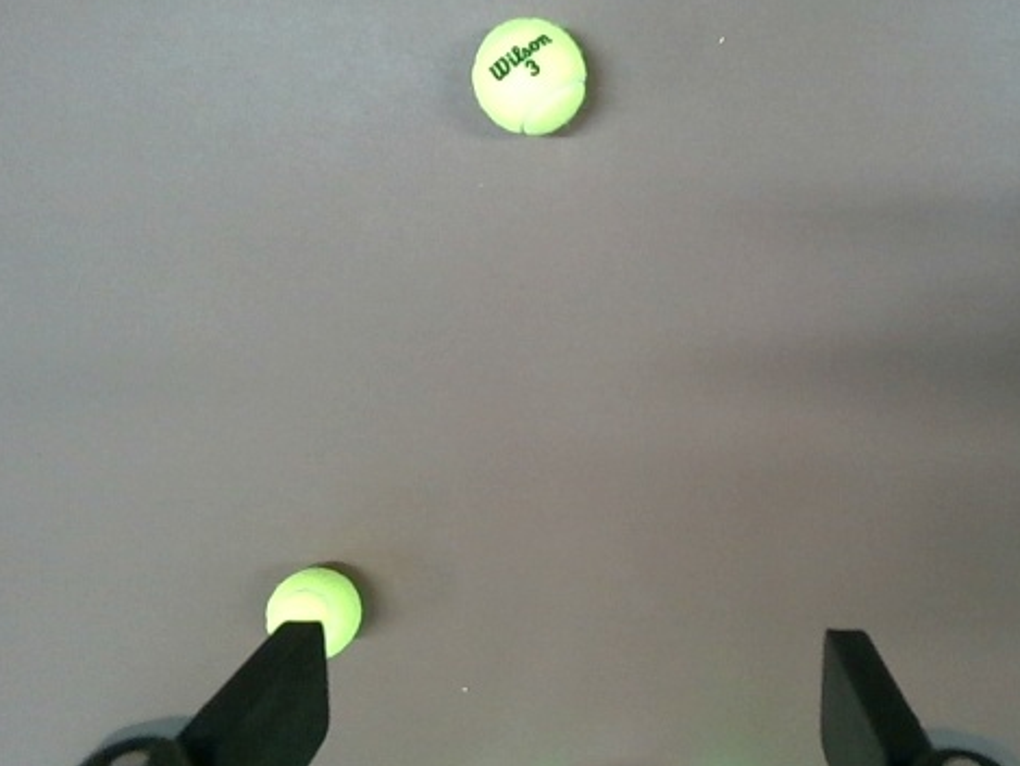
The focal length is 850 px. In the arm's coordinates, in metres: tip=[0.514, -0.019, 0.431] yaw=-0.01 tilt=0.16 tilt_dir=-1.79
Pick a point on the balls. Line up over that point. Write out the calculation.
Balls: pixel (529, 77)
Going straight down, the gripper lands at: (633, 295)
Offset right in the image ≈ -0.055 m
Offset up in the image ≈ 0.141 m
Image right, in the arm's axes = (cos(yaw), sin(yaw)) = (cos(-0.01), sin(-0.01)) = (1.000, -0.010)
Image up, in the arm's axes = (-sin(yaw), cos(yaw)) = (0.010, 1.000)
Move = offset right × image right + offset up × image up = -0.055 × (1.000, -0.010) + 0.141 × (0.010, 1.000) = (-0.054, 0.142) m
Target = tip + move = (0.514, -0.019) + (-0.054, 0.142) = (0.460, 0.123) m
Length of the move = √((-0.054)² + 0.142²) = 0.152 m
Already lined up (within 0.02 m)? 0.152 ≥ 0.02, so no
